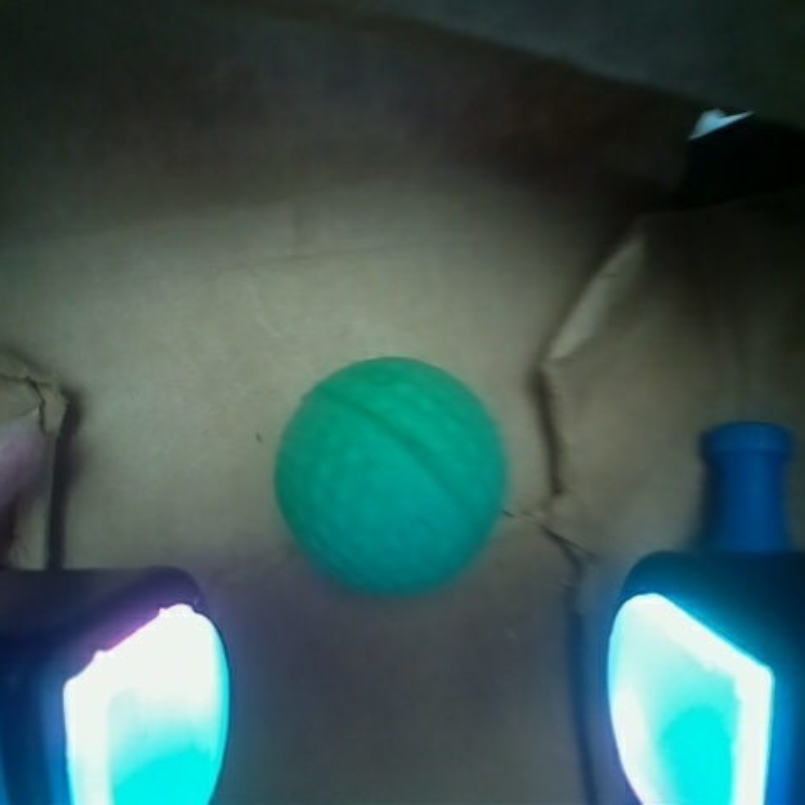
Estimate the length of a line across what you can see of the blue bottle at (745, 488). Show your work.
Real size ≈ 1.7 cm
Opposite edges: (705, 488), (785, 488)
Size in the image = 785 - 705 = 80 px
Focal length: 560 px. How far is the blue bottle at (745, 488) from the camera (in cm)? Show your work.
Depth = focal length × real size / size in the image = 560 × 1.7 / 80 = 11.9 cm
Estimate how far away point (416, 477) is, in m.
0.088
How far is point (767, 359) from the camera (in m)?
0.131
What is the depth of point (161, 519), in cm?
11.0
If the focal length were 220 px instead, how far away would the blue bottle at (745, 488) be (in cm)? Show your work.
Depth = focal length × real size / size in the image = 220 × 1.7 / 80 = 4.7 cm
